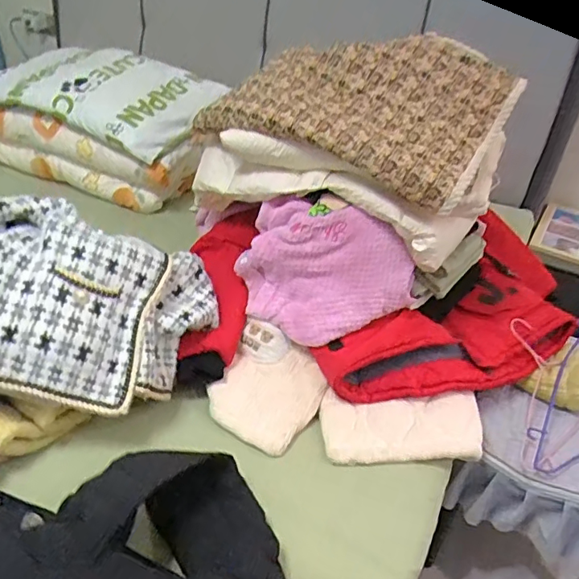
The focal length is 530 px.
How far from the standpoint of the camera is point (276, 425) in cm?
87.8

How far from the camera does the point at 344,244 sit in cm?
87.8

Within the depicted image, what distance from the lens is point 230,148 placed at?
0.957 metres

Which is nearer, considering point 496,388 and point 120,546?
point 120,546

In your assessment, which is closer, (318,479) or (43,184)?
(318,479)

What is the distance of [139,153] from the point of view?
4.190 ft

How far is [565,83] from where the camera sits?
1237 millimetres

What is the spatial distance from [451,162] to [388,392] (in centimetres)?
38.6

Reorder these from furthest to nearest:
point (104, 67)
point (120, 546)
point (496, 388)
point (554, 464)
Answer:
point (104, 67) > point (496, 388) > point (554, 464) > point (120, 546)

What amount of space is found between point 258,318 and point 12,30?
1.994 m

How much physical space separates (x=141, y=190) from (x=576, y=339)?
105.1 centimetres

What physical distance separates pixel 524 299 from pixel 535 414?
0.235m

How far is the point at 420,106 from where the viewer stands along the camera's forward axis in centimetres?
87.0

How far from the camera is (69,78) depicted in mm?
1374

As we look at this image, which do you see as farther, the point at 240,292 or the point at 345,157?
the point at 240,292

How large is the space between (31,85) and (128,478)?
1149mm

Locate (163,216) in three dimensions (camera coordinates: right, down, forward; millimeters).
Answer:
(-333, -193, 1398)

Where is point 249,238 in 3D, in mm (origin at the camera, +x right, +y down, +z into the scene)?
(-74, -95, 979)

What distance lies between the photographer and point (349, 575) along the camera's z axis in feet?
2.292

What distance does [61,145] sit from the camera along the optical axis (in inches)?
54.80

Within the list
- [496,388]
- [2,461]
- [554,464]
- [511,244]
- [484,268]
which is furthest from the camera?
[511,244]

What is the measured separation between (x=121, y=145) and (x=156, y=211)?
0.625ft

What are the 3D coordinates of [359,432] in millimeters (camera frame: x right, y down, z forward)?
(114, 230, 852)
